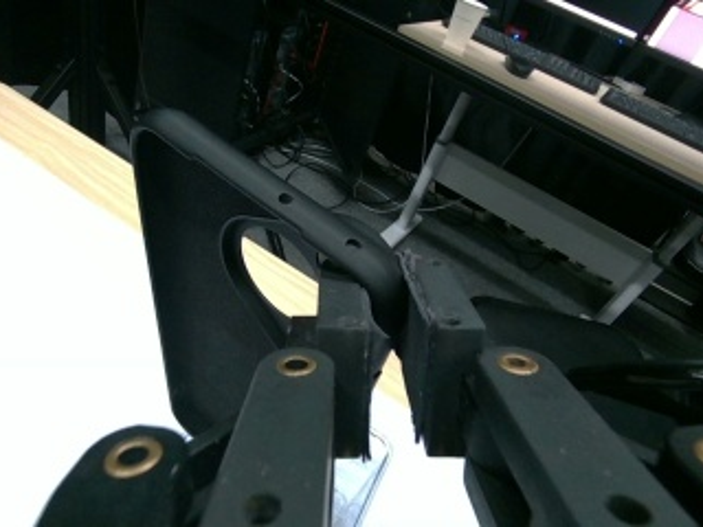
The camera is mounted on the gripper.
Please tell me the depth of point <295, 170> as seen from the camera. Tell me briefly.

1.89m.

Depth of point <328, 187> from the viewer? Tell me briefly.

Around 1.87m.

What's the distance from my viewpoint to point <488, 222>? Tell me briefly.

That's 2.06m.

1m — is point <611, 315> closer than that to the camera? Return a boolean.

False

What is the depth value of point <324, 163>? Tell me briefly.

It's roughly 2.00m from the lens.

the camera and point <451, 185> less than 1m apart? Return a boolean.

False

